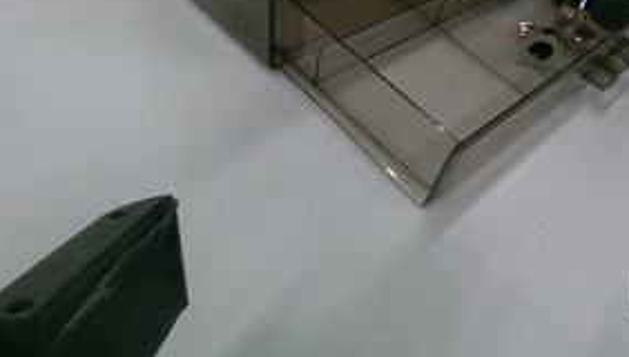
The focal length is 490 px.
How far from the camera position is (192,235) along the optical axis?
0.151 metres

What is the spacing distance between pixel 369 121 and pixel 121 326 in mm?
117

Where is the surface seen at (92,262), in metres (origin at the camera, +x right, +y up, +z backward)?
(-0.029, -0.011, -0.068)

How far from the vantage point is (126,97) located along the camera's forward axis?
18.2cm

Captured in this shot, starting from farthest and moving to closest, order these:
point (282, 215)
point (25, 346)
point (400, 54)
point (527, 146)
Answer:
point (400, 54)
point (527, 146)
point (282, 215)
point (25, 346)

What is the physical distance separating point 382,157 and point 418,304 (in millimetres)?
55

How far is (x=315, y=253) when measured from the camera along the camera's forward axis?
150mm

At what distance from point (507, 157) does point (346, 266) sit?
0.080 metres

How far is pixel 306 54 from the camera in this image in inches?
7.14

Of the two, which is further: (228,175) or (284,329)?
(228,175)

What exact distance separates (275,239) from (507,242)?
0.252ft

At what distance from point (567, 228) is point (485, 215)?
0.030m

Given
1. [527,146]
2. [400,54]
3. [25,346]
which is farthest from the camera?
[400,54]

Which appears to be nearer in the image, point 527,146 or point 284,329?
point 284,329

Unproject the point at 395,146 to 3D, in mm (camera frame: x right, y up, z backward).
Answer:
(29, 11, -167)

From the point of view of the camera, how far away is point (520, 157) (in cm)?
18.1

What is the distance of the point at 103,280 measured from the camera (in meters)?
0.069

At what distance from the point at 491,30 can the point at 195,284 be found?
0.179 meters

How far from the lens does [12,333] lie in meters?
0.057

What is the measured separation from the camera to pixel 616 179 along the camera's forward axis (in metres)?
0.177

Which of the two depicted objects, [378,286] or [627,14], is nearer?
[378,286]

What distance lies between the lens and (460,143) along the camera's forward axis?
141 millimetres

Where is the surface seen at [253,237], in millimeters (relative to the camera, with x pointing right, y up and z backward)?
(-18, -18, -152)
